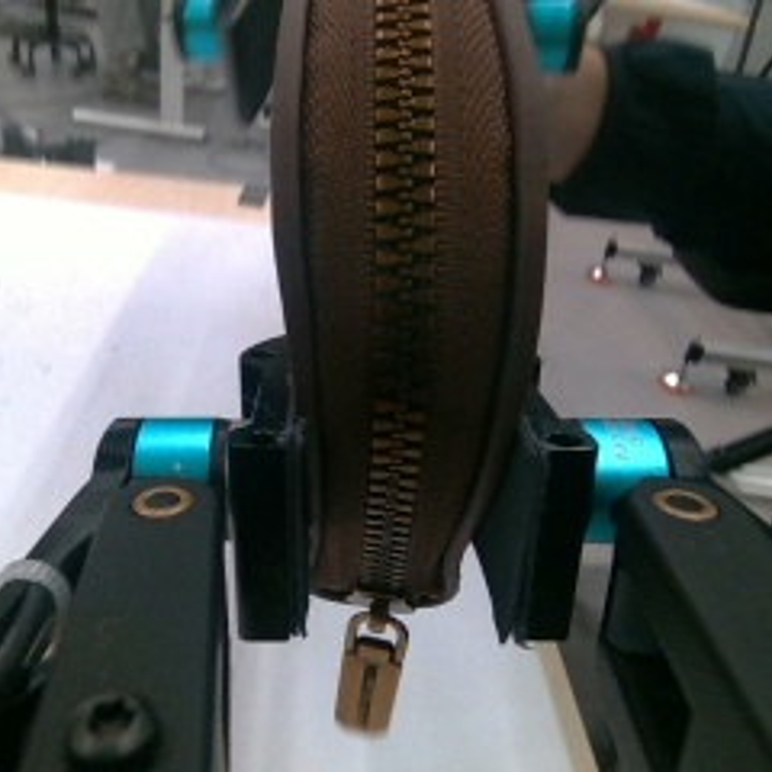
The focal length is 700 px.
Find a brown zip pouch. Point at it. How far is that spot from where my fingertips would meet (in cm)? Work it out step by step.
Where the fingertips would meet: at (381, 432), depth ≈ 11.4 cm
Brown zip pouch: at (410, 110), depth ≈ 7.0 cm
Forward = object depth - fingertip depth = 7.0 - 11.4 = -4.4 cm
Right of the fingertips ≈ -0.1 cm
Down from the fingertips ≈ -3.5 cm
Distance = sqrt(forward^2 + right^2 + down^2) = sqrt((-4.4)^2 + (-0.1)^2 + (-3.5)^2) = 5.6 cm
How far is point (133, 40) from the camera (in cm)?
294.0
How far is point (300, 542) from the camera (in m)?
0.085
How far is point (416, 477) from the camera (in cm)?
8.3
